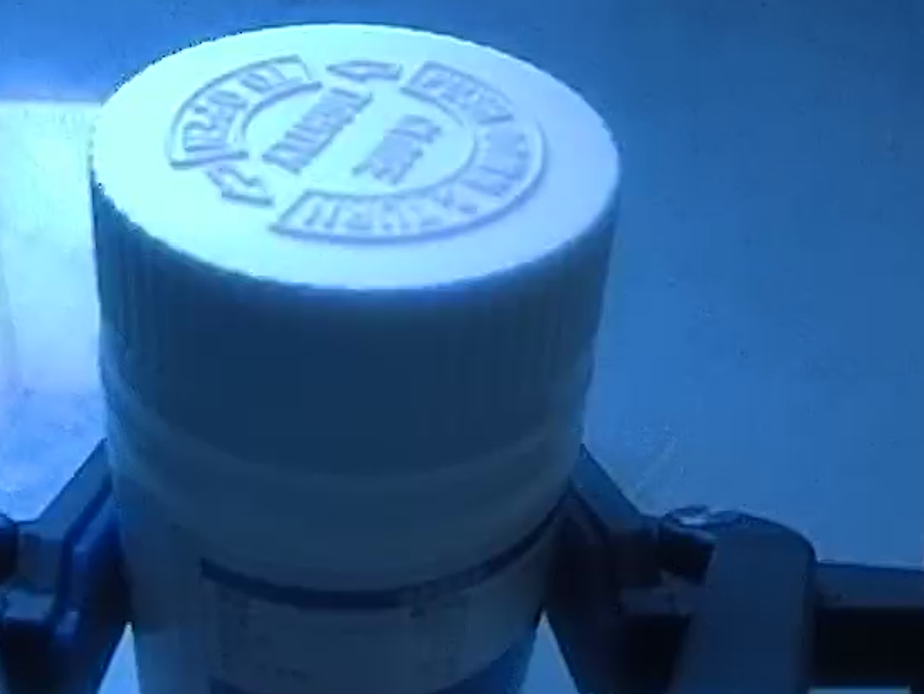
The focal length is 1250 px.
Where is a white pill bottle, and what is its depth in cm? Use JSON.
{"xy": [351, 232], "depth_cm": 8.5}
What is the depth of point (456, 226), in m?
0.086
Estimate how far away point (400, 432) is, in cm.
8.6
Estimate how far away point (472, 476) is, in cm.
9.0
